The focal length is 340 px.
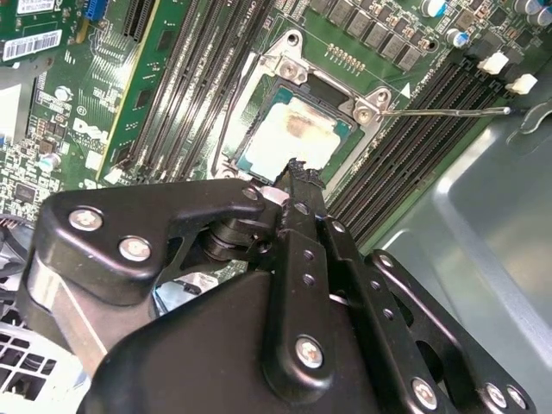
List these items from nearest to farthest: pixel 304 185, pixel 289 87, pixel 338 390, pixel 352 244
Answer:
pixel 338 390, pixel 352 244, pixel 304 185, pixel 289 87

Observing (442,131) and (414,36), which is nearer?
(414,36)

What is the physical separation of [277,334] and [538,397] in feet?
0.383

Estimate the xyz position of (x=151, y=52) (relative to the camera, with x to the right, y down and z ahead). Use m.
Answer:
(-0.053, -0.066, 0.146)

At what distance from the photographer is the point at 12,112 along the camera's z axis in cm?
17.6

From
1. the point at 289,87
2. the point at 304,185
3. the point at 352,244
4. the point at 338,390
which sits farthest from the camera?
the point at 289,87

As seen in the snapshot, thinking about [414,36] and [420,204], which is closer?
[414,36]

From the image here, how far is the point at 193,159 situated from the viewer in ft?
0.660

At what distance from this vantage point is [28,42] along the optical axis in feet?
0.399

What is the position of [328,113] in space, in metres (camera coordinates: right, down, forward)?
(0.029, -0.050, 0.184)

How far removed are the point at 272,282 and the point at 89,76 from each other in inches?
6.21

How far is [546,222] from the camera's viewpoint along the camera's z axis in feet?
0.477

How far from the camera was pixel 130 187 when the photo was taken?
8.5cm

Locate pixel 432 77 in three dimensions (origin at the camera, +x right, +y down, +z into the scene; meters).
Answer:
(0.082, -0.066, 0.175)

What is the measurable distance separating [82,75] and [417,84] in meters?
0.174

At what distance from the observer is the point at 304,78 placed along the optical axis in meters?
0.175

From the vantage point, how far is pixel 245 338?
0.218 ft

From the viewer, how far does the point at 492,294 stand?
152mm

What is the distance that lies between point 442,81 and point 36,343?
309 millimetres

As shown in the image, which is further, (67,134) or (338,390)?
(67,134)

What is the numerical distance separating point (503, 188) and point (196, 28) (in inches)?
6.75

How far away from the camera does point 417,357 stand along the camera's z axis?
7.5 cm

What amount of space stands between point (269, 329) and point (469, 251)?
14.5cm
